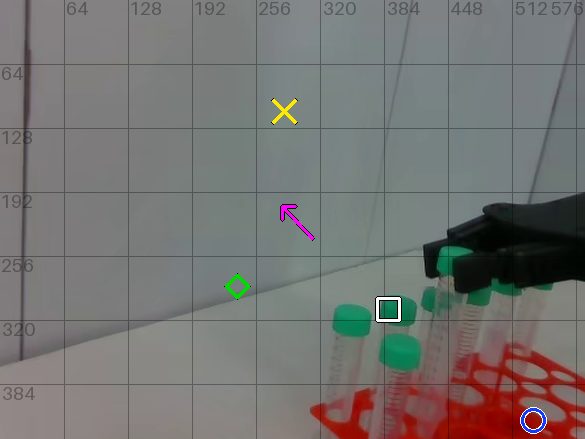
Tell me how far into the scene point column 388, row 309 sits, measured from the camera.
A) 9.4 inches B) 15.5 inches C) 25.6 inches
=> B
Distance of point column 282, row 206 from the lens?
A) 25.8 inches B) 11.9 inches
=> A
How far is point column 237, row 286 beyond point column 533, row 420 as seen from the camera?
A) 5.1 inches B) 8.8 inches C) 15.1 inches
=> B
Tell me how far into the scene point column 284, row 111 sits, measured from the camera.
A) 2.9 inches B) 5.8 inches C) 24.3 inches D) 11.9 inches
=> C
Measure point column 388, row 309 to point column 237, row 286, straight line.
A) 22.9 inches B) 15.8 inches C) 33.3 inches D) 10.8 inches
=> D
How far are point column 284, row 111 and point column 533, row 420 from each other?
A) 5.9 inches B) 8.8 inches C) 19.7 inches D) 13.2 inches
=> D
